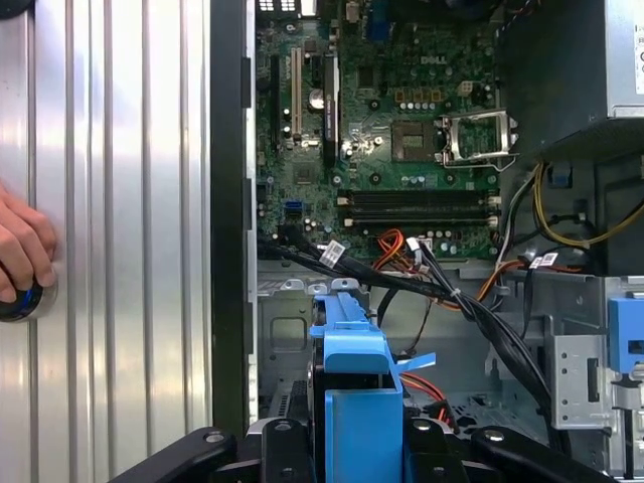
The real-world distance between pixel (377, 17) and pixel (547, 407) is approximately 364 millimetres.
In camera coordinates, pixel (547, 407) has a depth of 279 millimetres.
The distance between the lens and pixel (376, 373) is 114 millimetres.
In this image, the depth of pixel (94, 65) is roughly 414 millimetres.
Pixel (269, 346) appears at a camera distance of 409 millimetres.
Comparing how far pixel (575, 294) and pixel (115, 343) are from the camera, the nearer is pixel (575, 294).
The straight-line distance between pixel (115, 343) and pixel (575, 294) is 422 millimetres.
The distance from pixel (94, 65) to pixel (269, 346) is 345 millimetres.
